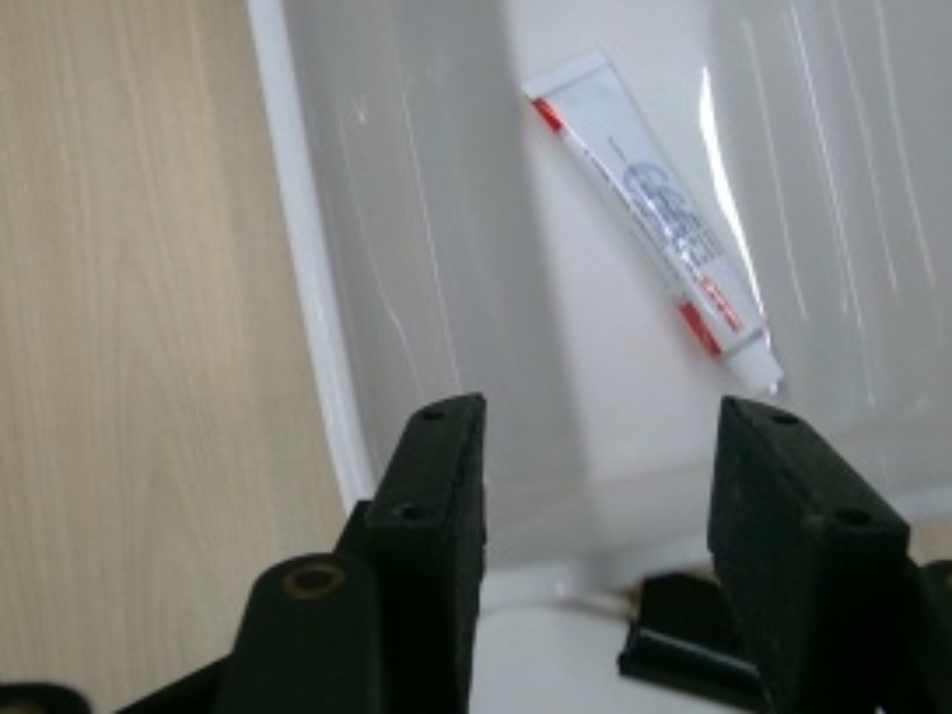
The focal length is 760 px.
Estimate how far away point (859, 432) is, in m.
0.28
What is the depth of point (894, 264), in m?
0.28
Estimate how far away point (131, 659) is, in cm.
27.7
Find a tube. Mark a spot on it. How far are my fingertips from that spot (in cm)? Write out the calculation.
Where the fingertips would meet: pixel (584, 443), depth ≈ 11.2 cm
Tube: pixel (579, 96), depth ≈ 28.4 cm
Ahead = object depth - fingertip depth = 28.4 - 11.2 = 17.2 cm
Right of the fingertips ≈ 1.2 cm
Down from the fingertips ≈ -12.0 cm
Distance = √(ahead² + right² + down²) = √(17.2² + 1.2² + (-12.0)²) = 21.0 cm
